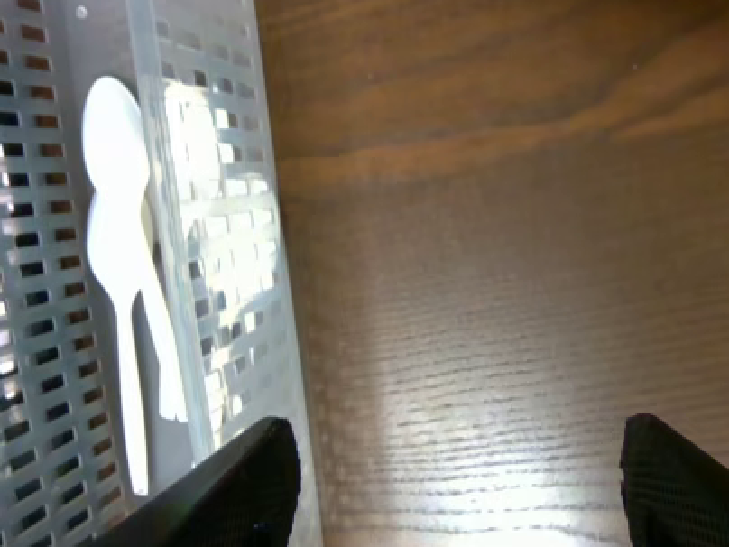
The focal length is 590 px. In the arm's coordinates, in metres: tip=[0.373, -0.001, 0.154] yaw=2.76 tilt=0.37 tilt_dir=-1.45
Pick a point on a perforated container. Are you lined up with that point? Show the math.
Perforated container: pixel (27, 9)
Spot straight below the gripper: (521, 289)
Gap right in the picture ≈ -0.237 m
Gap up in the picture ≈ 0.128 m
Picture right, in the arm's axes = (cos(yaw), sin(yaw)) = (cos(2.76), sin(2.76)) = (-0.928, 0.372)
Picture up, in the arm's axes = (-sin(yaw), cos(yaw)) = (-0.372, -0.928)
Move = gap right · picture right + gap up · picture up = -0.237 · (-0.928, 0.372) + 0.128 · (-0.372, -0.928) = (0.172, -0.207) m
Target = tip + move = (0.373, -0.001) + (0.172, -0.207) = (0.545, -0.208) m
Length of the move = √(0.172² + (-0.207)²) = 0.269 m
Lined up (within 0.02 m)? 0.269 ≥ 0.02, so no
